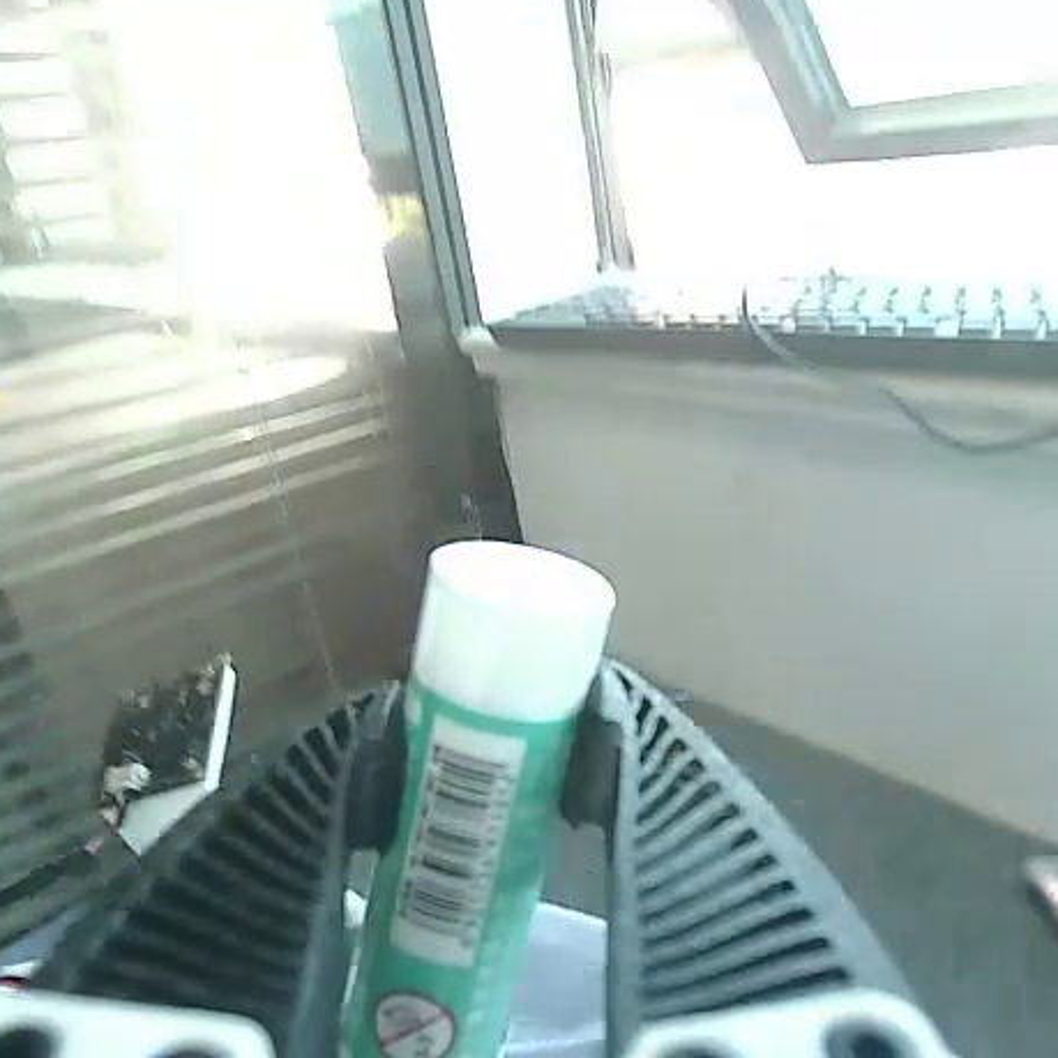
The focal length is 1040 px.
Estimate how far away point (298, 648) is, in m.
0.772
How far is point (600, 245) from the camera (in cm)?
84.4
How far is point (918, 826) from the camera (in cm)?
63.0
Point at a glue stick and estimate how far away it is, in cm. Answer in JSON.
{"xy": [466, 794], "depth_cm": 11.9}
